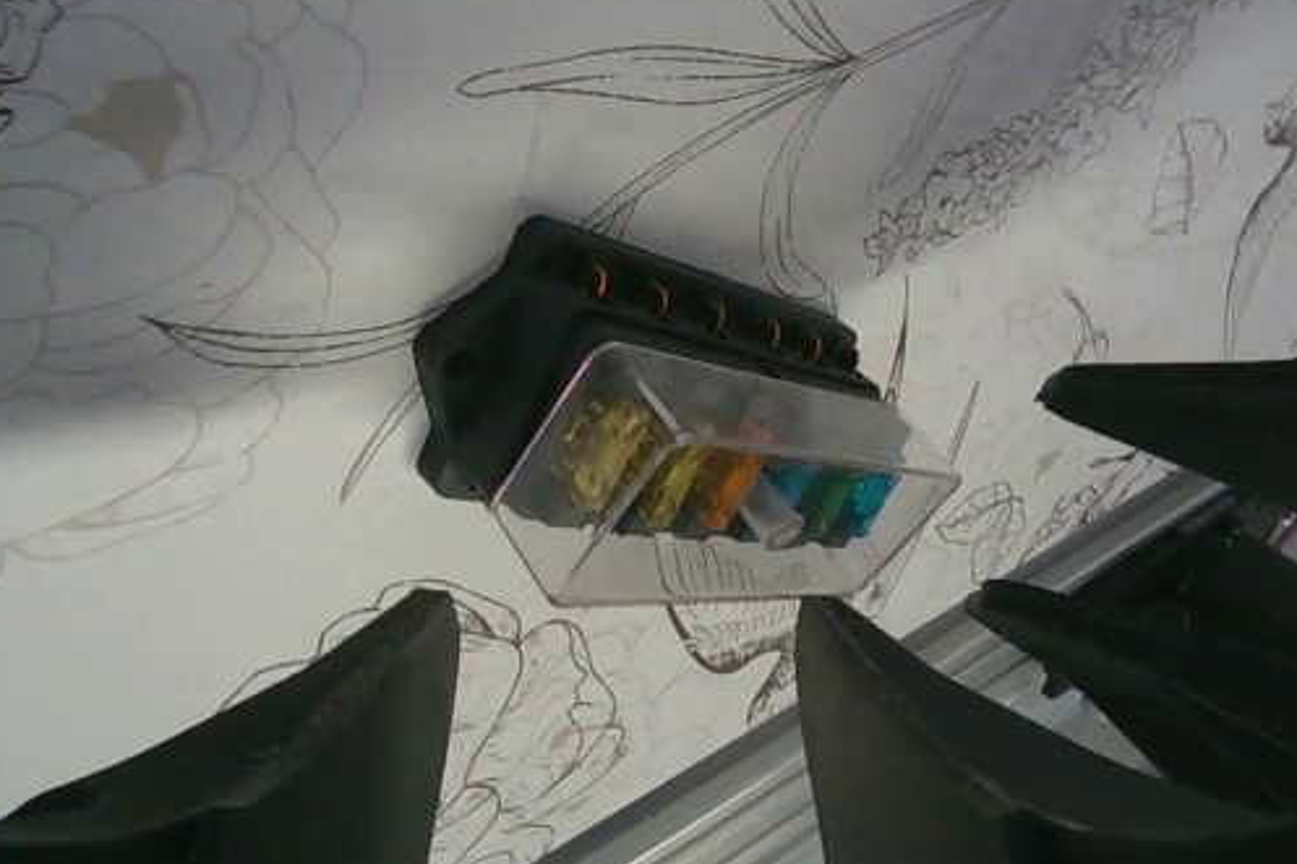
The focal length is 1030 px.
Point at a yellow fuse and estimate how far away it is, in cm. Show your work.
Pixel: (609, 434)
Edge pixels: (569, 494), (631, 403)
Apparent span = sqrt((631 - 569)^2 + (494 - 403)^2) = 110 px
Real span: about 1.8 cm
Distance from the camera = focal length * real span / apparent span = 1030 * 1.8 / 110 = 16.9 cm
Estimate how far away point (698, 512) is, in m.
0.182
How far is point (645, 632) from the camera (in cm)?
26.3
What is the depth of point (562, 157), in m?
0.168
